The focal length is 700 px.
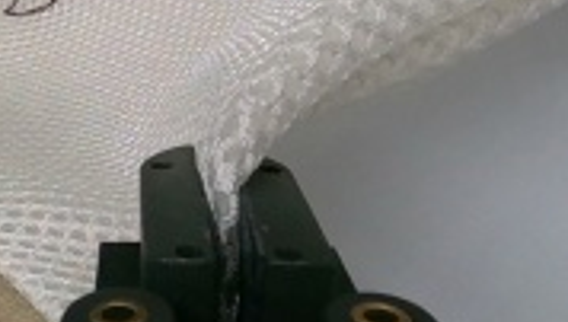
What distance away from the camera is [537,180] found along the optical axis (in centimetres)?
18.9

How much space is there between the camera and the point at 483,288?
0.569 ft

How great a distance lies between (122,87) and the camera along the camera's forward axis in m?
0.205

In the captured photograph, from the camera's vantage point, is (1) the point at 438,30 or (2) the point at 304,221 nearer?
(2) the point at 304,221

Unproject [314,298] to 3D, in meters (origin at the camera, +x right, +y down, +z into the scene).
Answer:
(0.003, 0.016, 0.080)

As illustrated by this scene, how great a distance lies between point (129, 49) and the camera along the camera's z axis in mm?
213

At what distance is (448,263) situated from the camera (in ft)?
0.582

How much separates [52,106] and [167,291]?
0.136 meters

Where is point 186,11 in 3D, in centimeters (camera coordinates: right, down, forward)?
(-3.1, -4.7, 21.5)

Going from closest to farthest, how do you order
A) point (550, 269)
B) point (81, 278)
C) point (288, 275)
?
point (288, 275) → point (81, 278) → point (550, 269)

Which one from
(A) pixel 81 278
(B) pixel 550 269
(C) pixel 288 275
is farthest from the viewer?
(B) pixel 550 269

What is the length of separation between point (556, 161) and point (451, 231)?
0.034 m

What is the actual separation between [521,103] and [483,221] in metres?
0.038

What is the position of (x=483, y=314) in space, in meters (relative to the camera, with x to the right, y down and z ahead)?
(0.045, 0.035, 0.170)

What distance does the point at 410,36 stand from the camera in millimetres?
128

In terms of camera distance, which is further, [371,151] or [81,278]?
[371,151]

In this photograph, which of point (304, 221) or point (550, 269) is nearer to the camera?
point (304, 221)

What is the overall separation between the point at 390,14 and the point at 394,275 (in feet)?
0.245

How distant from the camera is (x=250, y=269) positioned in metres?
0.086

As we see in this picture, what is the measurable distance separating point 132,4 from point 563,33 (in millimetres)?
127

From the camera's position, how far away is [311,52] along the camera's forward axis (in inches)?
4.66

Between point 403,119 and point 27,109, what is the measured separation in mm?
108

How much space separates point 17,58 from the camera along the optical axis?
0.707ft
